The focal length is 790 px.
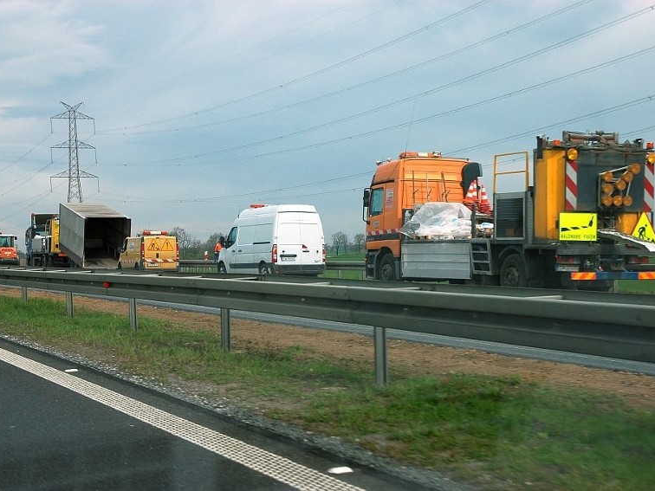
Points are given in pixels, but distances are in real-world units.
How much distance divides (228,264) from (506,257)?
15.5 metres

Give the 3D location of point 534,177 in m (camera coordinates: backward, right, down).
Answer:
(-15.27, 4.02, -1.31)

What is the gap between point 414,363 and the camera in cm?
862

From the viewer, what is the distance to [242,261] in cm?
2888

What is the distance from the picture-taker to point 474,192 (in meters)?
20.8

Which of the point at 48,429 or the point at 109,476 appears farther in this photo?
the point at 48,429

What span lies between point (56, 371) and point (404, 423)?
4.41m

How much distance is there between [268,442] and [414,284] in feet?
13.0

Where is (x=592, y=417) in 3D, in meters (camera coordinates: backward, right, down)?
(-5.69, 1.92, 1.25)

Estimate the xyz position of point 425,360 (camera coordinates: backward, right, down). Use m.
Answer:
(-8.81, 1.10, 1.29)

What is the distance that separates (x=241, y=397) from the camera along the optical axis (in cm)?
713

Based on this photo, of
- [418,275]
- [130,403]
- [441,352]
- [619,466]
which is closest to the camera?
[619,466]

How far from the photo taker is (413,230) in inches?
752

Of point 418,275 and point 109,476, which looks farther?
point 418,275

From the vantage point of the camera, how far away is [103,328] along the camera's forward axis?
12.4m

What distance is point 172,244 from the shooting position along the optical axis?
38.9 m

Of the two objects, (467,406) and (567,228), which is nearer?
(467,406)

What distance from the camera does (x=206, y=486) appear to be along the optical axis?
462cm

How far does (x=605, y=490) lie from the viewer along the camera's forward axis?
167 inches

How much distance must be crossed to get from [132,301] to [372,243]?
1009 centimetres

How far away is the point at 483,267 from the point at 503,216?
4.11 ft

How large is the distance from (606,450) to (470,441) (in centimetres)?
89

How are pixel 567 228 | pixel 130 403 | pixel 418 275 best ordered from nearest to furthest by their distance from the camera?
pixel 130 403 → pixel 567 228 → pixel 418 275
